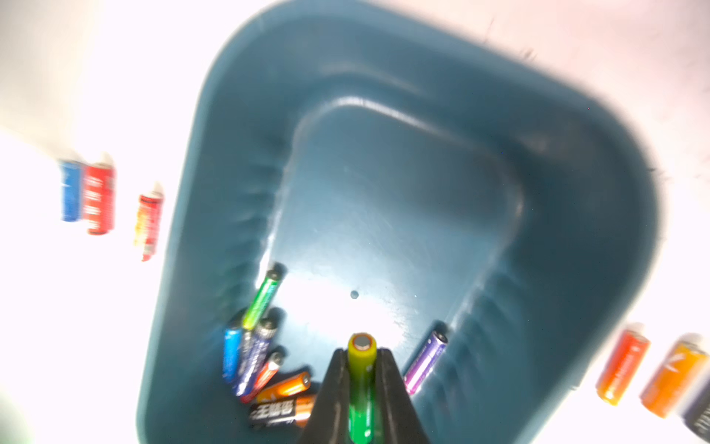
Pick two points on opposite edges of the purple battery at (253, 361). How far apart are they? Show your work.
True size ≈ 5.5 cm
Edges: (240, 396), (269, 319)
Size in pixels = √((269 − 240)² + (396 − 319)²) = 82 px
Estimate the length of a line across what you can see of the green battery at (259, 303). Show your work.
True size ≈ 4.4 cm
Edges: (246, 329), (277, 270)
Size in pixels = √((277 − 246)² + (329 − 270)²) = 67 px
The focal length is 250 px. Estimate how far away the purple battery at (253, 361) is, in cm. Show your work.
Depth = focal length × true size / size in pixels = 250 × 5.5 / 82 = 16.8 cm
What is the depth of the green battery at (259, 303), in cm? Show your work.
Depth = focal length × true size / size in pixels = 250 × 4.4 / 67 = 16.4 cm
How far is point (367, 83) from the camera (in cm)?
13.7
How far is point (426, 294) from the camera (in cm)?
15.7
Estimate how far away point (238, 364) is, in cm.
17.5
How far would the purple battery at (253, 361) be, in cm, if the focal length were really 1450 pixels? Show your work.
Depth = focal length × true size / size in pixels = 1450 × 5.5 / 82 = 97.3 cm
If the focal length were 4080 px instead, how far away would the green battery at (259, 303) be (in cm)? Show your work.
Depth = focal length × true size / size in pixels = 4080 × 4.4 / 67 = 267.9 cm
